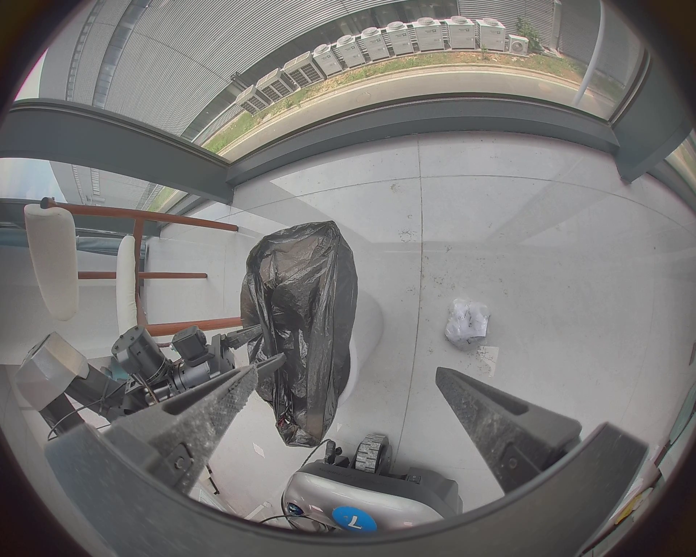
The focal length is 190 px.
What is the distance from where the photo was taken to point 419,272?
42.4 cm

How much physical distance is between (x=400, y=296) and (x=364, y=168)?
363mm

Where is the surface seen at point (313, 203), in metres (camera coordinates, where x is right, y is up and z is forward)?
(-0.103, 0.230, 0.550)

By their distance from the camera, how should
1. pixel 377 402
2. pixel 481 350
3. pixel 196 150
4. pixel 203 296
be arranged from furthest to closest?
pixel 203 296
pixel 196 150
pixel 377 402
pixel 481 350

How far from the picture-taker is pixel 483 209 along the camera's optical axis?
359 mm

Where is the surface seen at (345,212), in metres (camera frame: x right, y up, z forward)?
(-0.005, 0.185, 0.505)

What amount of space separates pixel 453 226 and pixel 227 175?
2.952 feet

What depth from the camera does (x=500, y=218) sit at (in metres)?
0.34

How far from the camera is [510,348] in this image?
32.9 cm

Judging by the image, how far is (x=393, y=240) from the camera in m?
0.45

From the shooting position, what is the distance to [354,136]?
0.46 m

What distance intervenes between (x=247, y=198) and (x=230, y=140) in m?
0.24

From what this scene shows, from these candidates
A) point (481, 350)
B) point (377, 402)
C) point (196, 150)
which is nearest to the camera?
point (481, 350)

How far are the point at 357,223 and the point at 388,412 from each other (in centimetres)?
52.1

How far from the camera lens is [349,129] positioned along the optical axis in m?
0.44

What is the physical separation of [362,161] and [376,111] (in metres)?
0.15

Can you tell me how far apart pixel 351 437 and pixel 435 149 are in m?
0.86

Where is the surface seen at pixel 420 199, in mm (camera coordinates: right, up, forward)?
(178, 192, 421)

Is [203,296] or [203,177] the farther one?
[203,296]

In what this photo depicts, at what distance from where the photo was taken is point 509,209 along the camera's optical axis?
1.088 feet

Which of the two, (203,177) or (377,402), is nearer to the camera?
(377,402)

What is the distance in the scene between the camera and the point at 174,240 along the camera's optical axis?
1.11m

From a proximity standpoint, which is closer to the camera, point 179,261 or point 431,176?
point 431,176
